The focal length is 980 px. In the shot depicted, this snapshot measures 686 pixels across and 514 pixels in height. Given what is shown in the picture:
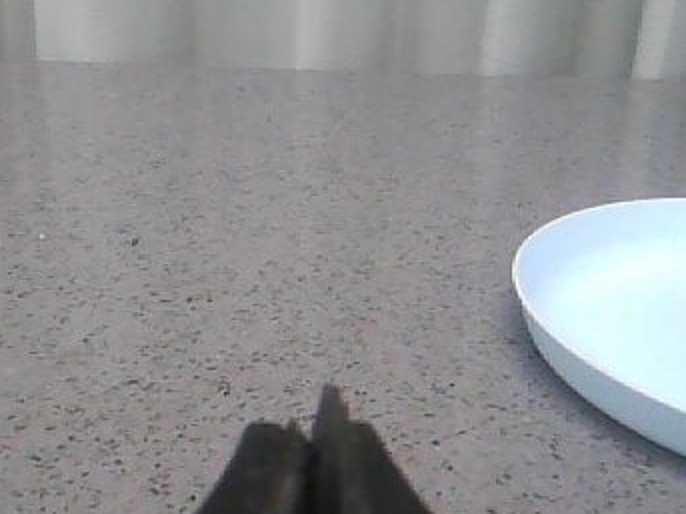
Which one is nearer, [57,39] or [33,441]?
[33,441]

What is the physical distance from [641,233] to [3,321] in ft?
0.795

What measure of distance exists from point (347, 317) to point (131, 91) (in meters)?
0.337

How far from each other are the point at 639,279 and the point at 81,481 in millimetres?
224

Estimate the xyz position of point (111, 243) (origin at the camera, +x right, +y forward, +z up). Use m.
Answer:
(-0.093, 0.392, 0.006)

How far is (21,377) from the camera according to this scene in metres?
0.294

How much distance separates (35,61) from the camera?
0.691 metres

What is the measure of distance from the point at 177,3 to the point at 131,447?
0.490 metres

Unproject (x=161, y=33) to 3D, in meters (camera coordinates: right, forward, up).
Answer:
(-0.129, 0.695, 0.159)

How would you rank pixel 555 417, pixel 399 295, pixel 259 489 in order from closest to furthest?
pixel 259 489
pixel 555 417
pixel 399 295

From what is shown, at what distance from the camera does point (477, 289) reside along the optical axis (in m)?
0.366

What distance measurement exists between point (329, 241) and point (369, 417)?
132mm

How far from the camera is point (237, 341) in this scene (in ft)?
1.053

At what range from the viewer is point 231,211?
43.0 cm

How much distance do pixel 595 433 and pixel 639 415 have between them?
1.5cm

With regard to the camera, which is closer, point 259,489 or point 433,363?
point 259,489

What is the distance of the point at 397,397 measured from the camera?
0.293 m

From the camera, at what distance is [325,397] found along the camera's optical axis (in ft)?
0.405

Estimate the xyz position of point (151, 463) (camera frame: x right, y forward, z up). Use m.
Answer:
(-0.051, 0.257, -0.054)

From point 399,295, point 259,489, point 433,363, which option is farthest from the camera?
point 399,295

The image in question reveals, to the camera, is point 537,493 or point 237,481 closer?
point 237,481

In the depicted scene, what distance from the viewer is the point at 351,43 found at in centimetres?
69.5

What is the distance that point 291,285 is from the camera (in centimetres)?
36.3
